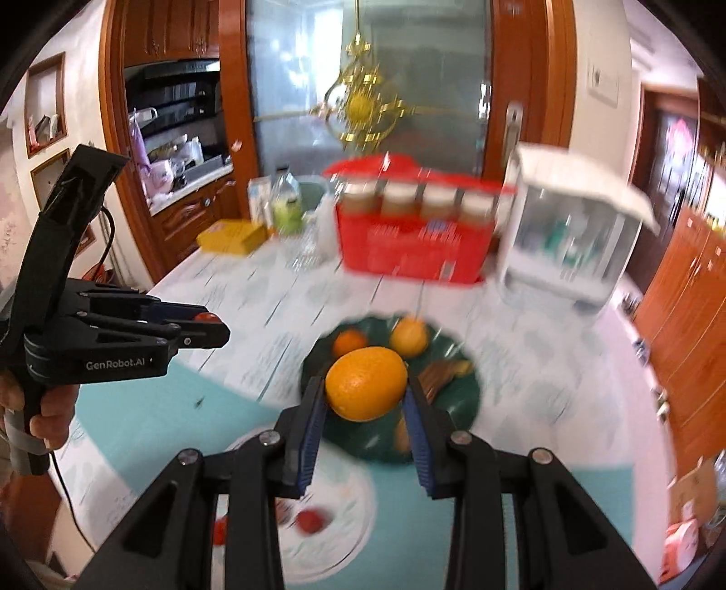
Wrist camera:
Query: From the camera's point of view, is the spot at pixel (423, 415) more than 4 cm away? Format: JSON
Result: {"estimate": true}
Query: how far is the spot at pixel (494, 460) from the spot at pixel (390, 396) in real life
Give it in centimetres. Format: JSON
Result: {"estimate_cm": 5.5}
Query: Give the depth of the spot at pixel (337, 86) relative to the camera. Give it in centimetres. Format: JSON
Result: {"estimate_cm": 49.6}
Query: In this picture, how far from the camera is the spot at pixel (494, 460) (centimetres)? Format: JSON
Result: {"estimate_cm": 6.5}
